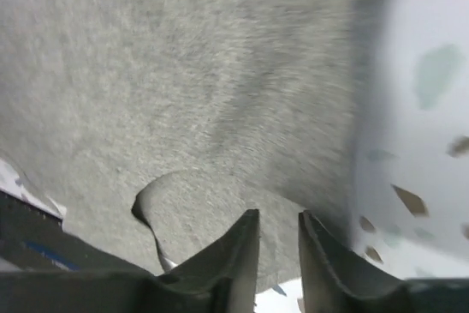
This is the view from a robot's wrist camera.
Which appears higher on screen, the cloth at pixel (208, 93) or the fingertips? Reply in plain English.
In the picture, the cloth at pixel (208, 93) appears higher than the fingertips.

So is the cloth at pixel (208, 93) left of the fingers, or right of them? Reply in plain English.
With the gripper as reference, the cloth at pixel (208, 93) sits to the left.

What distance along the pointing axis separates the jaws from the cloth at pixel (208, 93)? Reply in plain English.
In the gripper's forward direction, the gap from the tips to the cloth at pixel (208, 93) measures 4.4 cm.

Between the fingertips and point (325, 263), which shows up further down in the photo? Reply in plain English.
Point (325, 263) is further down in the photo.

